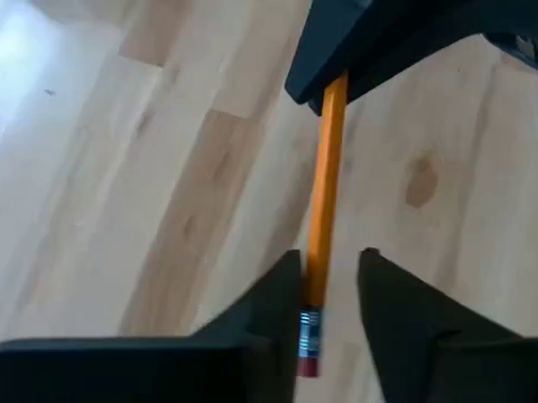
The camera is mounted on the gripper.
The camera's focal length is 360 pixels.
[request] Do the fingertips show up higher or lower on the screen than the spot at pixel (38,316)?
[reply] higher
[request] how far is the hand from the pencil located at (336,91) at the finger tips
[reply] 0.052 meters
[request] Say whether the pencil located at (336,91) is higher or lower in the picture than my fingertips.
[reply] higher
